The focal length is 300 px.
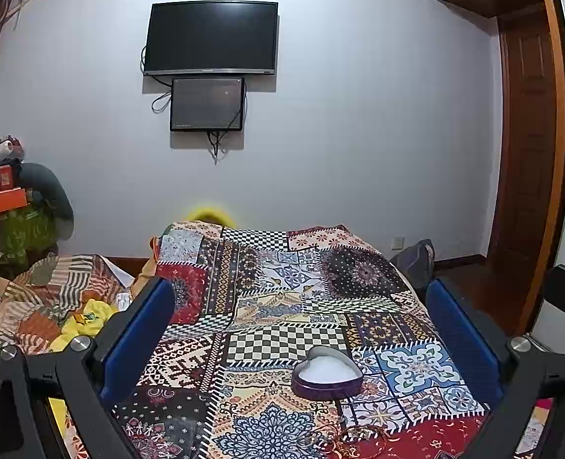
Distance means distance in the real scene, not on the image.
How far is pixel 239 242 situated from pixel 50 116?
1.51m

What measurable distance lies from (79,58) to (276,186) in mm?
1487

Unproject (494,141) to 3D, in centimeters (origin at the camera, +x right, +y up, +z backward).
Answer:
(162.0, 63.3, -181.6)

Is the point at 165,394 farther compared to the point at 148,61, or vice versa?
the point at 148,61

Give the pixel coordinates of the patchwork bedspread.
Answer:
(281, 295)

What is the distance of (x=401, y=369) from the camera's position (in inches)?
17.12

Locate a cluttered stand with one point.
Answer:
(6, 202)

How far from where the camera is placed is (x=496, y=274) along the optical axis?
186.0 cm

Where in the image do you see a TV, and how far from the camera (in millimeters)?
[212, 37], 1342 millimeters

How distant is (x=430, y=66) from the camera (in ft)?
5.26

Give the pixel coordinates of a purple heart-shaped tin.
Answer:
(328,373)

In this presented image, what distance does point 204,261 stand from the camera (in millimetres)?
863

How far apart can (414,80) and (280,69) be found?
874 millimetres

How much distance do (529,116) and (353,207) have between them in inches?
56.84

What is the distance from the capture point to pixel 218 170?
1.63 metres

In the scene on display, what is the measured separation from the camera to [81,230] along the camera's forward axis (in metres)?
1.60

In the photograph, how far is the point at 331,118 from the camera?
1.63m

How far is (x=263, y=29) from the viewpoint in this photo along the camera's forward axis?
4.489 feet

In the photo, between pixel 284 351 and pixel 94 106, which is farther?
pixel 94 106

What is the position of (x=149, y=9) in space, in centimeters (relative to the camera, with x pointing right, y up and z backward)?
(-80.9, 124.3, -128.5)

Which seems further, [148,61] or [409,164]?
[409,164]
